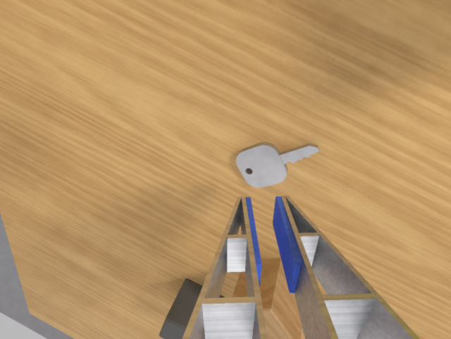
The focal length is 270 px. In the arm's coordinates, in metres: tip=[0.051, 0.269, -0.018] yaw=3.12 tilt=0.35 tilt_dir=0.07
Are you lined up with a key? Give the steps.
Key: pixel (269, 162)
Going straight down, the gripper lands at: (275, 168)
Error right in the picture ≈ -0.003 m
Error up in the picture ≈ 0.003 m
Picture right, in the arm's axes = (cos(yaw), sin(yaw)) = (cos(3.12), sin(3.12)) = (-1.000, 0.022)
Picture up, in the arm's axes = (-sin(yaw), cos(yaw)) = (-0.022, -1.000)
Move = error right × picture right + error up × picture up = -0.003 × (-1.000, 0.022) + 0.003 × (-0.022, -1.000) = (0.003, -0.003) m
Goal = tip + move = (0.051, 0.269) + (0.003, -0.003) = (0.054, 0.266) m
Length of the move = √(0.003² + (-0.003)²) = 0.004 m
Lined up (within 0.02 m)? 0.004 < 0.02, so yes
